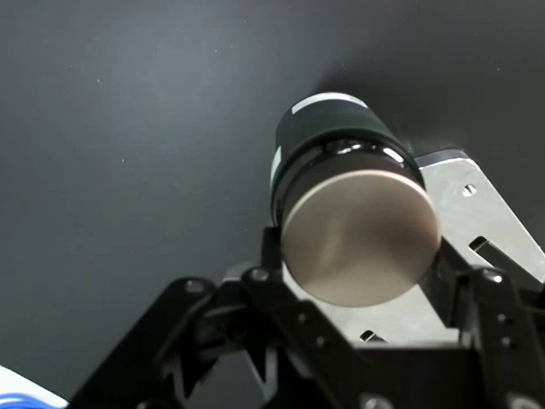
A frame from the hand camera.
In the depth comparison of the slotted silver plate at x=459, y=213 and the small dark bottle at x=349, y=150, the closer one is the small dark bottle.
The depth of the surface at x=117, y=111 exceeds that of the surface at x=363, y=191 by sixteen centimetres.
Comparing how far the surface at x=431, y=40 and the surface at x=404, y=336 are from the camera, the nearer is the surface at x=431, y=40.
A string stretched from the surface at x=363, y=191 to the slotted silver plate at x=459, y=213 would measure seventeen centimetres.
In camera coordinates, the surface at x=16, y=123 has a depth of thirty-one centimetres.
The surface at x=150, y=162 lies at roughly thirty-one centimetres from the camera.
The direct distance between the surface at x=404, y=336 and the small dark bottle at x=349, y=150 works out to twenty-two centimetres.
